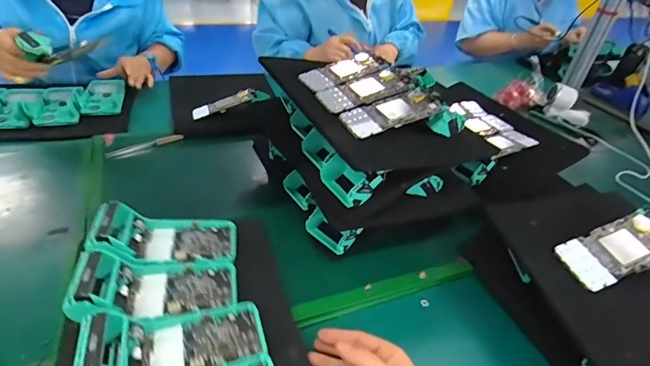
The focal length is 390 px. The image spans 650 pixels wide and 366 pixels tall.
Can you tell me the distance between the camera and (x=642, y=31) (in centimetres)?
104.0

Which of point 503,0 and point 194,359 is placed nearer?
point 194,359

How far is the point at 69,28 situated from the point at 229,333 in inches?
33.44

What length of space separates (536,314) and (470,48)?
4.321 ft

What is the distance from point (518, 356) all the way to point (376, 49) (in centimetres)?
85.7

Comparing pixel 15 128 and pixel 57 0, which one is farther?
pixel 57 0

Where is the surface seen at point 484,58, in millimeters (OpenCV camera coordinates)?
(610, -476, 1501)

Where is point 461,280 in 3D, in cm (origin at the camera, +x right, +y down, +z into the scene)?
(20.2, 14.4, 58.1)

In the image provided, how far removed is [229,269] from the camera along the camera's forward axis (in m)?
0.502

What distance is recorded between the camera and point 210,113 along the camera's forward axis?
0.839 metres

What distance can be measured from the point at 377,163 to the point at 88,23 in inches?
33.15

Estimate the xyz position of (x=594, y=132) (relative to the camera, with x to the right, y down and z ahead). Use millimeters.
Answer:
(674, -126, 983)

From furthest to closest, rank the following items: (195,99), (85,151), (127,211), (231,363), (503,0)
(503,0)
(195,99)
(85,151)
(127,211)
(231,363)

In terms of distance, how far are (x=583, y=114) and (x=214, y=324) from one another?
42.65 inches

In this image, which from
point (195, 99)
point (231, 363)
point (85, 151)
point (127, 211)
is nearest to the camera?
point (231, 363)

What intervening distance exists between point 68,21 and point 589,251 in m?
1.104

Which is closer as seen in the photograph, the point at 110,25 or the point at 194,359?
the point at 194,359

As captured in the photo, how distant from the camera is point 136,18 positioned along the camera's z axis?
100.6 cm

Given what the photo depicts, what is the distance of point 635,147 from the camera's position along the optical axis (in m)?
0.892

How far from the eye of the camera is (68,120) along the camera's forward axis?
0.782 meters

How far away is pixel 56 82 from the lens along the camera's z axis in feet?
3.260

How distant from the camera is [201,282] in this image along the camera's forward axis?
487mm

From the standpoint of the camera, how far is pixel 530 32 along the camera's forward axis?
1.337 meters
